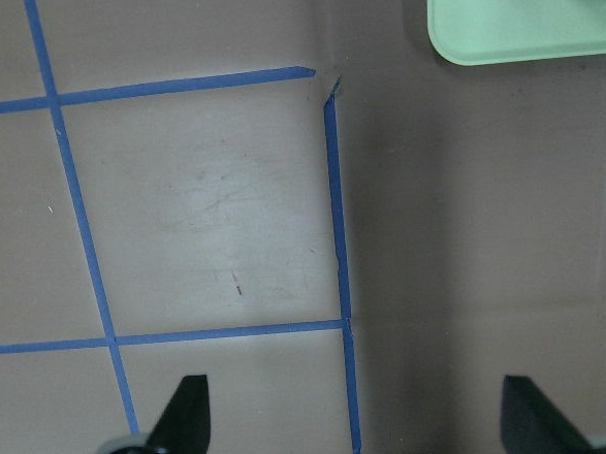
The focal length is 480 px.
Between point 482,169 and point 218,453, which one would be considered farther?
point 218,453

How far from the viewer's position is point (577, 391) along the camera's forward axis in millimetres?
485

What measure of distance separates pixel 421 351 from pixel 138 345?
29.0 centimetres

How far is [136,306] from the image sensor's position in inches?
18.95

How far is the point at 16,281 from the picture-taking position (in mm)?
480

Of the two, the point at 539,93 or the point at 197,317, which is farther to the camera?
the point at 197,317

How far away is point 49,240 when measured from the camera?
46.6 centimetres

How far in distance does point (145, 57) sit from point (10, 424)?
0.428 metres

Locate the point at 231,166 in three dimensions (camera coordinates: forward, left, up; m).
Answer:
(0.437, 0.065, 0.055)

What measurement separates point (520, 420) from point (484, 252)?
338 millimetres

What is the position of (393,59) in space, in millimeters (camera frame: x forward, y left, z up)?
(406, -77, 143)

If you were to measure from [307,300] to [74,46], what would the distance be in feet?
1.017

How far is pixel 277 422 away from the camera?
0.512 meters

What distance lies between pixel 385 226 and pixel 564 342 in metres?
0.217

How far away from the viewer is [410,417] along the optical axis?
50.3cm

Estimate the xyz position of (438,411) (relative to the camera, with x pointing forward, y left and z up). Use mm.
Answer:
(499, -142, -194)

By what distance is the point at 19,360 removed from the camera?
1.658ft

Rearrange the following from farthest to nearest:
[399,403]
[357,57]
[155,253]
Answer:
[399,403] → [155,253] → [357,57]

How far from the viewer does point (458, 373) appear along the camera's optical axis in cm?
48.6

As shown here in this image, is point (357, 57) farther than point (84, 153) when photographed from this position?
No

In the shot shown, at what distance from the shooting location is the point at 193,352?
1.618 feet

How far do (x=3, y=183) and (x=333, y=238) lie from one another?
12.44 inches

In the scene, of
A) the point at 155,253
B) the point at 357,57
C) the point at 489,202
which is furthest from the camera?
the point at 155,253
